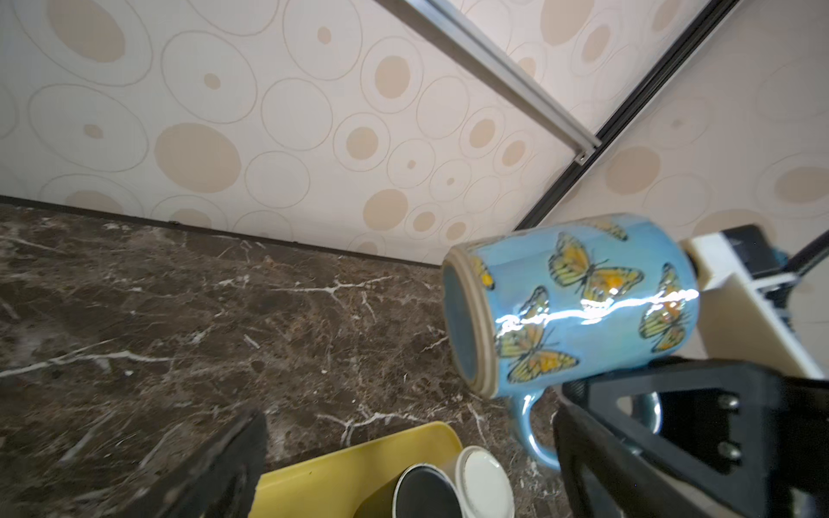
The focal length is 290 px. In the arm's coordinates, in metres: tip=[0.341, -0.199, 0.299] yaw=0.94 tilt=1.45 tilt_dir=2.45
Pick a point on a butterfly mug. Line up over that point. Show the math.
Butterfly mug: pixel (571, 301)
Spot straight below the gripper: below the image
Error right in the image: about 0.067 m
Error up in the image: about 0.055 m
Image right, in the arm's axes = (cos(yaw), sin(yaw)) = (cos(0.94), sin(0.94)) = (0.590, 0.808)
Image up, in the arm's axes = (-sin(yaw), cos(yaw)) = (-0.808, 0.590)
Move = error right * image right + error up * image up = 0.067 * (0.590, 0.808) + 0.055 * (-0.808, 0.590) = (-0.005, 0.087) m
Target = tip + move = (0.341, -0.199) + (-0.005, 0.087) = (0.336, -0.112) m
Length of the move = sqrt((-0.005)^2 + 0.087^2) = 0.087 m
Lined up to begin with (within 0.02 m)? 0.087 >= 0.02, so no
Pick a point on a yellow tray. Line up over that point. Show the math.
Yellow tray: pixel (324, 486)
Spot straight below the gripper: below the image
Error right in the image: about 0.057 m
Error up in the image: about 0.084 m
Image right, in the arm's axes = (cos(yaw), sin(yaw)) = (cos(0.94), sin(0.94)) = (0.590, 0.808)
Image up, in the arm's axes = (-sin(yaw), cos(yaw)) = (-0.808, 0.590)
Move = error right * image right + error up * image up = 0.057 * (0.590, 0.808) + 0.084 * (-0.808, 0.590) = (-0.034, 0.096) m
Target = tip + move = (0.341, -0.199) + (-0.034, 0.096) = (0.307, -0.103) m
Length of the move = sqrt((-0.034)^2 + 0.096^2) = 0.102 m
Lined up to begin with (within 0.02 m)? 0.102 >= 0.02, so no
